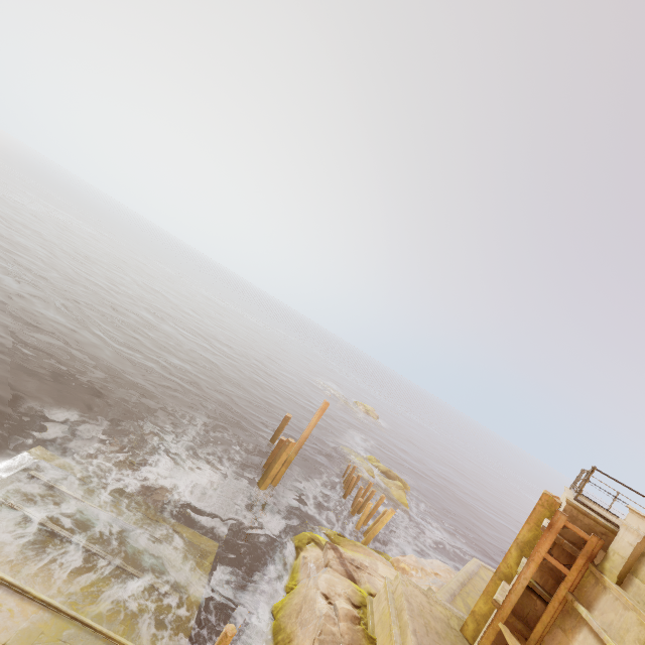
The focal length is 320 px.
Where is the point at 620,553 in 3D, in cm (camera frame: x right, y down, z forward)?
(632, 491, 685)

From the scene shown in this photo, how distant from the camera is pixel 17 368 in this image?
15.4 meters

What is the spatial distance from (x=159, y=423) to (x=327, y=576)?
1177cm

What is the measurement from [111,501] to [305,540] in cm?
750

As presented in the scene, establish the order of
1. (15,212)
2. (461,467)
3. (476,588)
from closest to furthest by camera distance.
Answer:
1. (476,588)
2. (15,212)
3. (461,467)

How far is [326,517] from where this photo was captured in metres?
18.6

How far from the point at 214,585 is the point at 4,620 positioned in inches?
232

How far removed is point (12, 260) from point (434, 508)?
44418mm

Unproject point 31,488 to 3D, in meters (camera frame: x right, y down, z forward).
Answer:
(-8.59, 4.90, 9.52)

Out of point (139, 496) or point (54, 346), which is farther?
point (54, 346)

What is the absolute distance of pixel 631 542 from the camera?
22.2 ft

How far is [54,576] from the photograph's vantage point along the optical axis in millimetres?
7727

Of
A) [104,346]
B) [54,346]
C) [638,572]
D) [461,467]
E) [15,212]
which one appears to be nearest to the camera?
[638,572]

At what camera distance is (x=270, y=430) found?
84.3 ft

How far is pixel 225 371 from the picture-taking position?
109 ft

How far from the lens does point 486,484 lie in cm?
6000

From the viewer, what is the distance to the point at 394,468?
35750mm

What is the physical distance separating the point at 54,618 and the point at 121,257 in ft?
222

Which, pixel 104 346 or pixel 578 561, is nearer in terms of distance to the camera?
pixel 578 561

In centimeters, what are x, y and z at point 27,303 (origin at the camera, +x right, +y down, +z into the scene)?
(-2022, -128, 2212)

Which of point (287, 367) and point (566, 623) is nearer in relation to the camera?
point (566, 623)

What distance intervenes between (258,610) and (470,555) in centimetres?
2187

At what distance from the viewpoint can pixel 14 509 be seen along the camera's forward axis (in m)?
8.59
